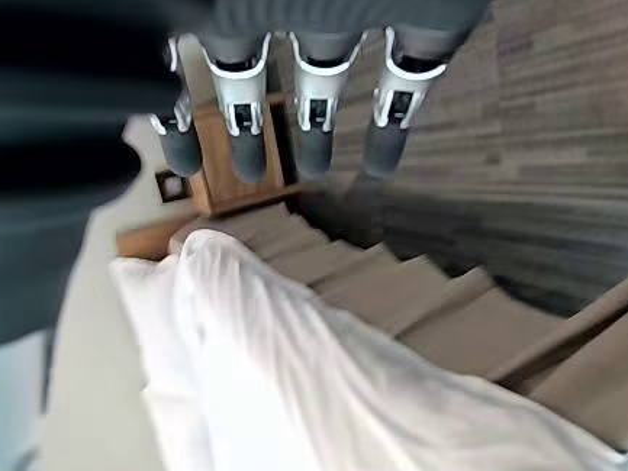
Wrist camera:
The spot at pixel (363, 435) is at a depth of 50 centimetres.
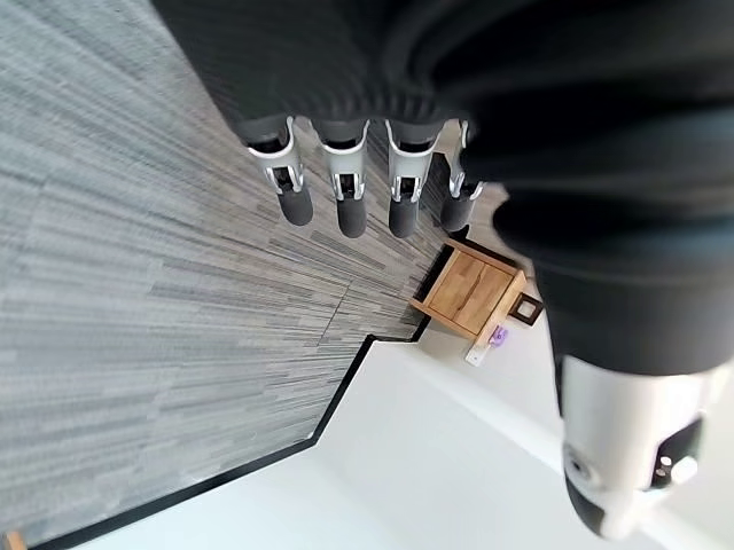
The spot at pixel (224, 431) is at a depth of 114 centimetres.
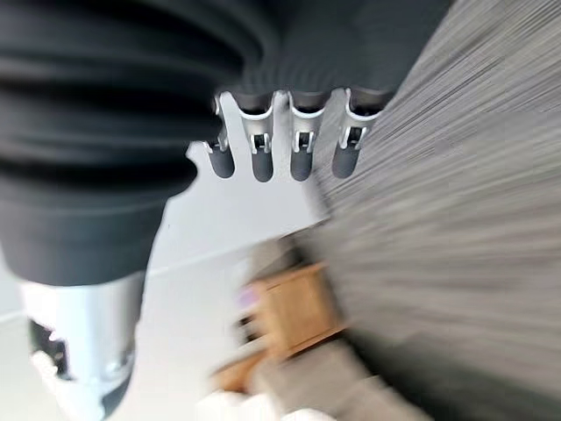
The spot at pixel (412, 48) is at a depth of 8 centimetres.
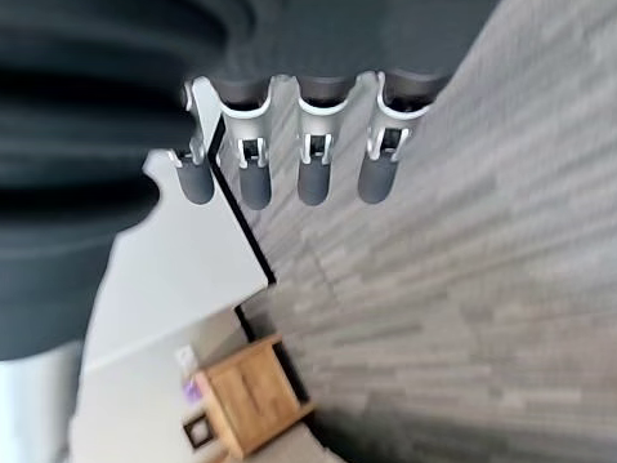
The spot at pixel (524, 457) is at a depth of 94 centimetres.
